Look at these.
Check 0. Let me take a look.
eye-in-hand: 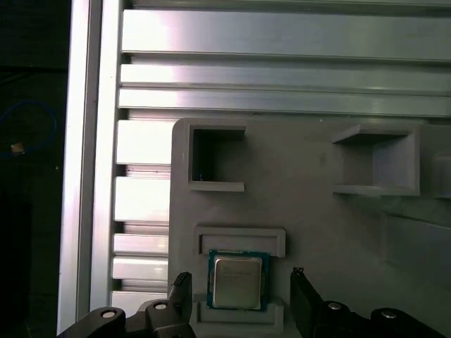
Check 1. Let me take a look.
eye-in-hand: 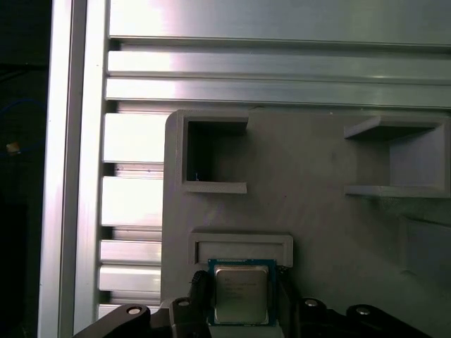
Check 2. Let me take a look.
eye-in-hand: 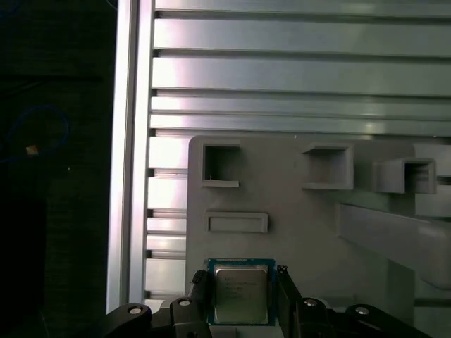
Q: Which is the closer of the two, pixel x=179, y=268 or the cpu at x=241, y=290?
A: cpu at x=241, y=290
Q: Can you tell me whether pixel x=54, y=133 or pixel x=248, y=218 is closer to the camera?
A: pixel x=248, y=218
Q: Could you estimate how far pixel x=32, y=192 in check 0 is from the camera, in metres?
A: 1.056
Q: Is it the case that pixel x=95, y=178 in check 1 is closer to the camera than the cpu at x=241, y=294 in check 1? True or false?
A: false
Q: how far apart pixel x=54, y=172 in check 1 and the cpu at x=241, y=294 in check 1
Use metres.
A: 0.136
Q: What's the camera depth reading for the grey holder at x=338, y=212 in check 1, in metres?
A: 0.165
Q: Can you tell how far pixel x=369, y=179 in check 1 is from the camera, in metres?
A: 0.166
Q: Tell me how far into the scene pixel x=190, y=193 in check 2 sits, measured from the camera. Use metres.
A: 0.267
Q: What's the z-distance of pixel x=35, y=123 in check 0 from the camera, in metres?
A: 1.068
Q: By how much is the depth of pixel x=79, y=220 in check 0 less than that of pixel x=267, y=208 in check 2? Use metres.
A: 0.071
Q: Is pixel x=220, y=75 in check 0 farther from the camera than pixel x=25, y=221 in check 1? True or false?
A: false
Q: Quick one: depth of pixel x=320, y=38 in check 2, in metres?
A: 0.275
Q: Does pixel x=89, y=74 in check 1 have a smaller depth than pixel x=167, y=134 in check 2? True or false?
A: true
